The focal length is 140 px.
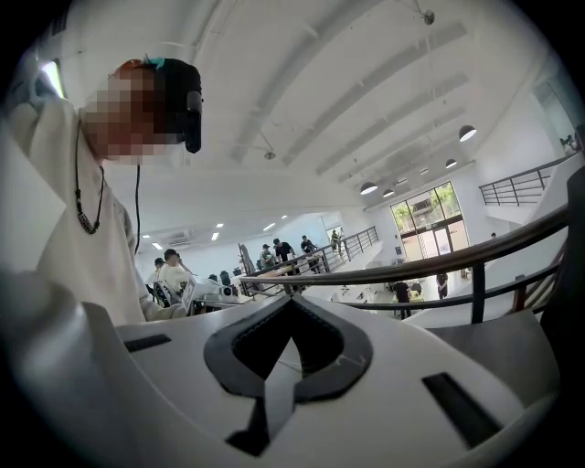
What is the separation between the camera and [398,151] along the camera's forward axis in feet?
12.285

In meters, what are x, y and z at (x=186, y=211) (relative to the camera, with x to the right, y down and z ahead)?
(-1.989, -0.361, 2.233)

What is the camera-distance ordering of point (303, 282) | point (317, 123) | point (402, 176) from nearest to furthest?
point (303, 282), point (317, 123), point (402, 176)

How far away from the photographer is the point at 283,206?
12.109ft

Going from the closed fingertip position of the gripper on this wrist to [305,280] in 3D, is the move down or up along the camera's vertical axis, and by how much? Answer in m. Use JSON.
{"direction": "down", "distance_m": 0.339}

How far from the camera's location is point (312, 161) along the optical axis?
410.4cm

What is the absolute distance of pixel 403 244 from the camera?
549.9 cm

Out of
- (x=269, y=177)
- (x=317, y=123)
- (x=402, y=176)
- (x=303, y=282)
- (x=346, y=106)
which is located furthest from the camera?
(x=402, y=176)

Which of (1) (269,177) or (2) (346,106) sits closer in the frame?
(2) (346,106)

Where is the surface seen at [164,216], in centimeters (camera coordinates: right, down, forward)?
(-228.4, -26.2, 196.1)

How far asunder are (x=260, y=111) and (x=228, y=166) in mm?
1427

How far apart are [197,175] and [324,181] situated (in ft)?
13.394

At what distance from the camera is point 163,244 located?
4.993 meters

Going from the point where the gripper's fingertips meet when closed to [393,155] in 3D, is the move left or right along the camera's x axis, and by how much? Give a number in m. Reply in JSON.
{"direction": "right", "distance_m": 3.636}

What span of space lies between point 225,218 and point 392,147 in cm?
546.5

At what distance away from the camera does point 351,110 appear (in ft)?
7.784

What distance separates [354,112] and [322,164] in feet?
6.619

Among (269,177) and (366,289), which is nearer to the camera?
(269,177)

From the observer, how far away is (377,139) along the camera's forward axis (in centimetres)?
329.2

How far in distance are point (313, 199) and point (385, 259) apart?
4801 millimetres

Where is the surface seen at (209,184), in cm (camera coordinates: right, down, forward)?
(-174.7, -98.5, 259.6)

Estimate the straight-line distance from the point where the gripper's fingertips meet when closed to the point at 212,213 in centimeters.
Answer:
295.0

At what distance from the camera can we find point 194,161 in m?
2.352

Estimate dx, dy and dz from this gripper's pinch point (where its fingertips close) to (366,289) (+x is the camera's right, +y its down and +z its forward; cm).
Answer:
(306.3, 235.5, 495.3)

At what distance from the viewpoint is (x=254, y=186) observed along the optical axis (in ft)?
10.714

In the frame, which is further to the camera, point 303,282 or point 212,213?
point 212,213

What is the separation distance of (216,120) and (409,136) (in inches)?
210.89
